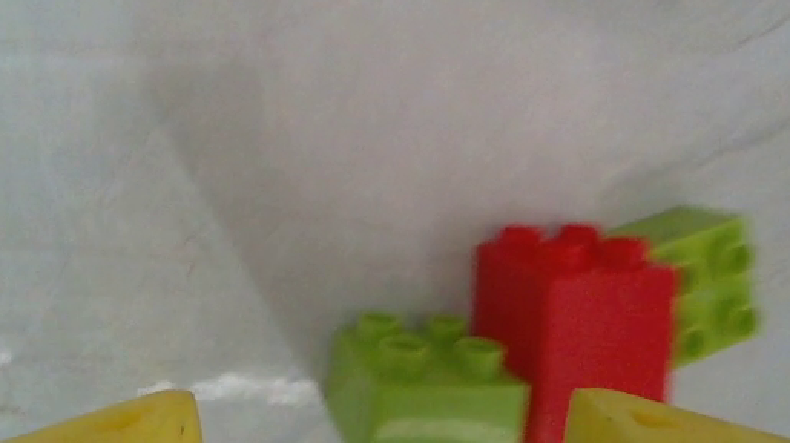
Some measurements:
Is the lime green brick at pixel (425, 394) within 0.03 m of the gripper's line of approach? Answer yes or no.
Yes.
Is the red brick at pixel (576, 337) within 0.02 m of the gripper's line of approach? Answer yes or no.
No.
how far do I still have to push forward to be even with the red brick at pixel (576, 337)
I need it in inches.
1.0 in.
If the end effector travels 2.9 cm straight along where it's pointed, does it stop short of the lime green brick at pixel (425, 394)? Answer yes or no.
No.
